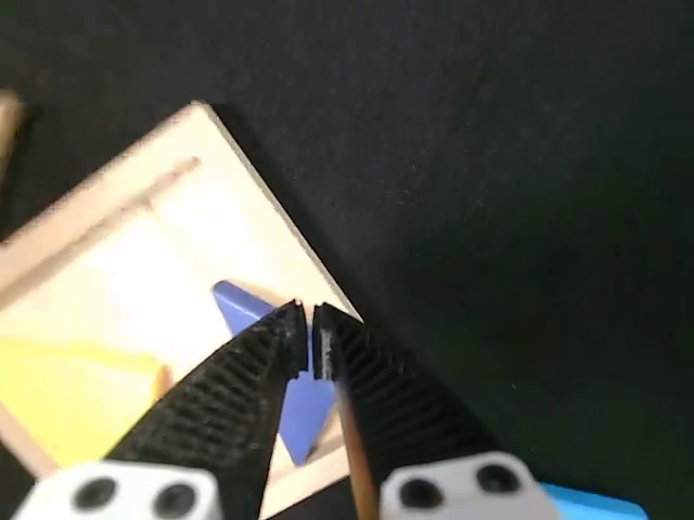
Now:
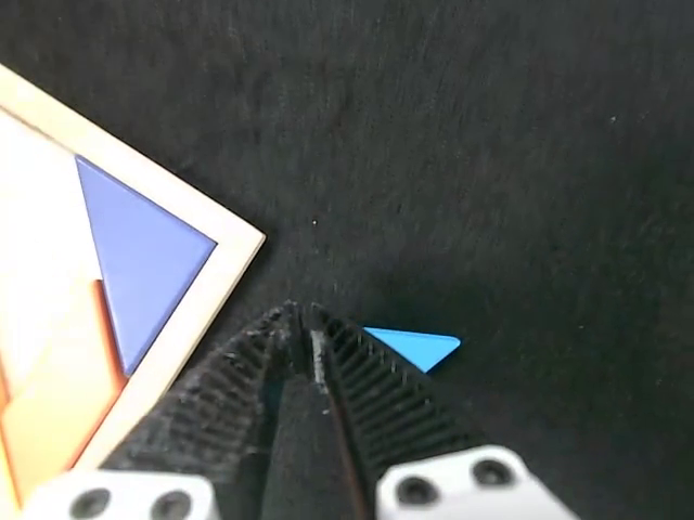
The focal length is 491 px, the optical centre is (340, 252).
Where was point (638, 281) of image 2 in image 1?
out of view
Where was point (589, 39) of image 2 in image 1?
out of view
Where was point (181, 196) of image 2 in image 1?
hidden
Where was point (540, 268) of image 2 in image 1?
out of view
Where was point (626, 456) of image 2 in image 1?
out of view
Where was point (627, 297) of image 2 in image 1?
out of view
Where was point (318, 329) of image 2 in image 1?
on the gripper
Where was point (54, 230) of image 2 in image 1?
hidden
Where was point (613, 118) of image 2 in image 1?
out of view
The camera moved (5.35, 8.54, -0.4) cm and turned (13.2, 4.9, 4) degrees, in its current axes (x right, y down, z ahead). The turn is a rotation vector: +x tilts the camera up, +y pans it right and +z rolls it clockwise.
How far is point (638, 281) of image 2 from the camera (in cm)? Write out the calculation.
Same point in image 1: out of view, so can't triangulate
Depth: about 16.2 cm
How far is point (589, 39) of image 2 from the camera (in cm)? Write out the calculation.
Same point in image 1: out of view, so can't triangulate
Depth: about 16.0 cm
